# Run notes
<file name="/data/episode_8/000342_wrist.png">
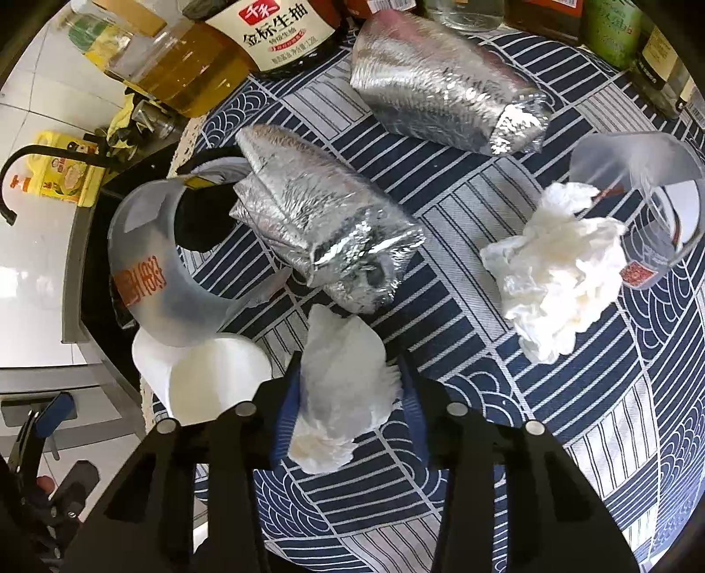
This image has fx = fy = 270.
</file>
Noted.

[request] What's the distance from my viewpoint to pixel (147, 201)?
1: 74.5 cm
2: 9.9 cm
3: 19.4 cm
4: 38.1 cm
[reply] 2: 9.9 cm
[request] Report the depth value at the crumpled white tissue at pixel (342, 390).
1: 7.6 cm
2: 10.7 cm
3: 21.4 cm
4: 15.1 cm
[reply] 2: 10.7 cm
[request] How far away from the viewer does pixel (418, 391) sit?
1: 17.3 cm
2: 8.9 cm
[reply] 2: 8.9 cm
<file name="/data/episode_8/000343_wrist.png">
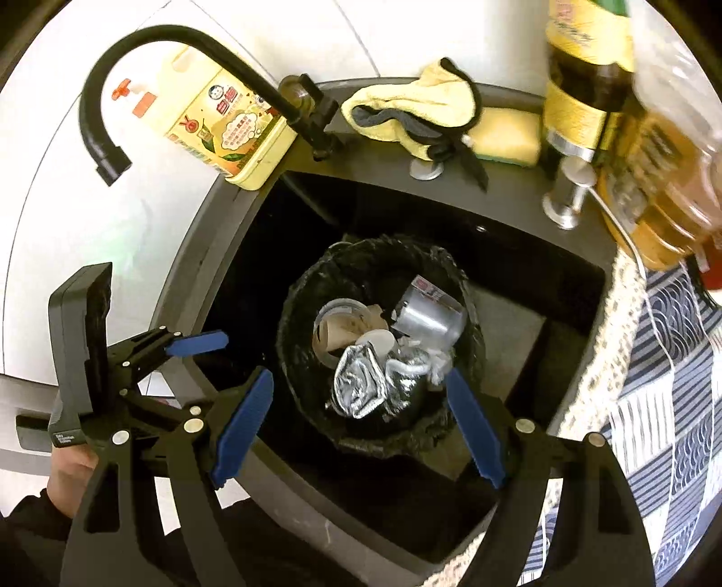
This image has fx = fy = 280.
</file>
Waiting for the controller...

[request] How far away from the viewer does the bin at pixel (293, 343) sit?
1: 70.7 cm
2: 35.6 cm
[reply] 2: 35.6 cm
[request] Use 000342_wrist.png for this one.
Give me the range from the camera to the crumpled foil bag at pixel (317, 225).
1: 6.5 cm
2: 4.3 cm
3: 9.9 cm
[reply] 3: 9.9 cm
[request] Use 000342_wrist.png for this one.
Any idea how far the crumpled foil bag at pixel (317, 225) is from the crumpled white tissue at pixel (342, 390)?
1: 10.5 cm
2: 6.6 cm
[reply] 2: 6.6 cm
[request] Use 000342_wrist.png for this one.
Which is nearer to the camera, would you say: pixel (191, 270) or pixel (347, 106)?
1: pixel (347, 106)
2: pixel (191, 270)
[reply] 1: pixel (347, 106)
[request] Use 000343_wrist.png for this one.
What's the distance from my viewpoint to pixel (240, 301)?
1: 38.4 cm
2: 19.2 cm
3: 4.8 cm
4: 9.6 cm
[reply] 1: 38.4 cm
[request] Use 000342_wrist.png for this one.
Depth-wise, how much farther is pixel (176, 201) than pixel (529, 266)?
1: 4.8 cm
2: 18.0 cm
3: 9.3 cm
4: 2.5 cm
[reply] 1: 4.8 cm
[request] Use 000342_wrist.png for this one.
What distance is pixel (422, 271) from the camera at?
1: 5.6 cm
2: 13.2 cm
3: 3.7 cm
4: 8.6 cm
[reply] 2: 13.2 cm
